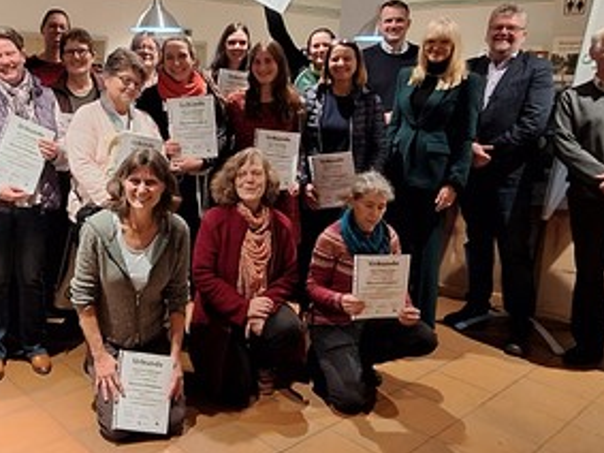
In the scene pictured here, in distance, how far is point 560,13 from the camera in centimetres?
988

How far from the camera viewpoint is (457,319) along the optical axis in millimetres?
3833

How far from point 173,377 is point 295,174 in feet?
3.39

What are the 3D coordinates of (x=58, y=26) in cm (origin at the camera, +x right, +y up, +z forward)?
(-136, 112, 325)

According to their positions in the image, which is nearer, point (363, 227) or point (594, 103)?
point (363, 227)

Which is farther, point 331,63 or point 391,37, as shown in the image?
point 391,37

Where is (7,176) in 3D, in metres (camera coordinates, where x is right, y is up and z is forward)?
(-1.23, 0.21, 2.42)

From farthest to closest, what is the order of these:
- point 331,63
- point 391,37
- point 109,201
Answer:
point 391,37, point 331,63, point 109,201

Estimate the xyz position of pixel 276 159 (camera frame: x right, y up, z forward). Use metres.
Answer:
(-0.13, 0.30, 2.73)

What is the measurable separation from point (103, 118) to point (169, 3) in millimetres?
8825

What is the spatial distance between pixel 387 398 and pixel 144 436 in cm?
111

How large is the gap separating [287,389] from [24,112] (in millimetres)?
1697

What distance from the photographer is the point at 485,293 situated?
12.5 feet

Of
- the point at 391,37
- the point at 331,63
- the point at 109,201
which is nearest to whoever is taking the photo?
the point at 109,201

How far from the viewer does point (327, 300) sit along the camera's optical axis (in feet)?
8.66

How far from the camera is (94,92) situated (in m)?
2.89

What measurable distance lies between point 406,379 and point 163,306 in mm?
1290

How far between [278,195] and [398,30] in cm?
152

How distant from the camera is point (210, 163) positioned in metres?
2.94

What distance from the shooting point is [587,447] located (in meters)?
2.69

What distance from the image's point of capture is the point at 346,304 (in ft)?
8.04

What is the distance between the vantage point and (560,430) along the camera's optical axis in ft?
9.19
